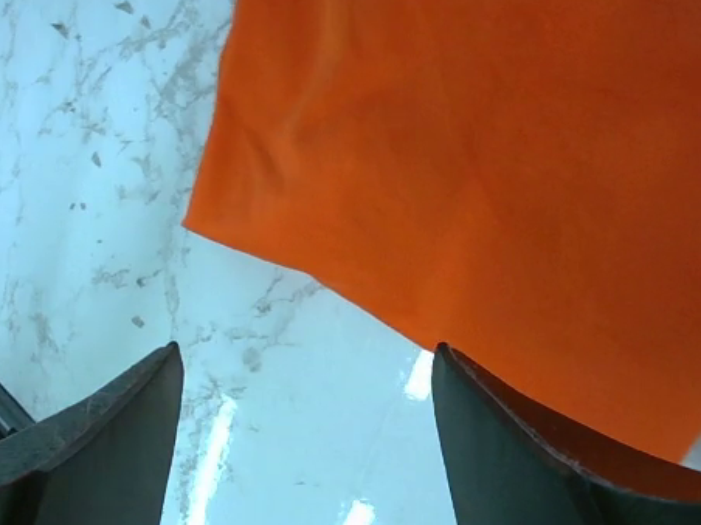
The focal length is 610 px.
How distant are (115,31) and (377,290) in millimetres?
234

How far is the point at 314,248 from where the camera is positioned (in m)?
0.25

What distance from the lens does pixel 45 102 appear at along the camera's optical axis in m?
0.39

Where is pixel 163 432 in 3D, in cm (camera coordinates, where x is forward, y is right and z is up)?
(12.7, -4.0, -3.7)

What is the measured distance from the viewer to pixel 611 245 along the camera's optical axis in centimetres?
18.6

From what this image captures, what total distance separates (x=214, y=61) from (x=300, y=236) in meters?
0.12

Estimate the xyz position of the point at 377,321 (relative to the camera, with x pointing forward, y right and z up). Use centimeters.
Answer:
(27.0, 1.2, -2.6)

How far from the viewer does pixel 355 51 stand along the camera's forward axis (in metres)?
0.23

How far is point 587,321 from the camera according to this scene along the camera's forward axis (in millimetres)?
193

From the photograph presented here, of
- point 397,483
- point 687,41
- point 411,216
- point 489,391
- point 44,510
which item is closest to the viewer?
point 44,510

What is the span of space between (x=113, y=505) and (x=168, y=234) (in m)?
0.26

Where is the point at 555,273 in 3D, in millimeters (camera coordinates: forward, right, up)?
(195, 65, -4)

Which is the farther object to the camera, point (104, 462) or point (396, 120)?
point (396, 120)

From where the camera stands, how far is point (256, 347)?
312 millimetres

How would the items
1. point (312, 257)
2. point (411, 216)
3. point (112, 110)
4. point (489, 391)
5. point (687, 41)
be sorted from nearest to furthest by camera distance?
point (489, 391)
point (687, 41)
point (411, 216)
point (312, 257)
point (112, 110)

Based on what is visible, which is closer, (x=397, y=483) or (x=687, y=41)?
(x=687, y=41)

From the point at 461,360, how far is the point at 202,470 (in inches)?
10.18

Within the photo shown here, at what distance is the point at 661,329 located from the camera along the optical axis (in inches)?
7.19

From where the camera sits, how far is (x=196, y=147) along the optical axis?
321 mm

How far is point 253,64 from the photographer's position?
25.7 centimetres

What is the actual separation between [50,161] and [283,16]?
0.23 m

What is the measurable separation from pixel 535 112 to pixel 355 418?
159 millimetres

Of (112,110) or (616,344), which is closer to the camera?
(616,344)
